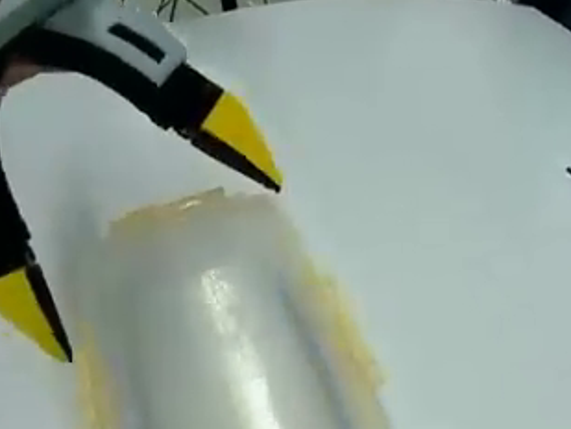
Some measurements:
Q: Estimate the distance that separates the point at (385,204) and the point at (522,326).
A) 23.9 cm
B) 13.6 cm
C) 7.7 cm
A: B
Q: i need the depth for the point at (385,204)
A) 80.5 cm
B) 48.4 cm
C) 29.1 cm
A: C
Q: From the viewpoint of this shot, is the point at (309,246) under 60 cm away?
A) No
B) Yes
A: B
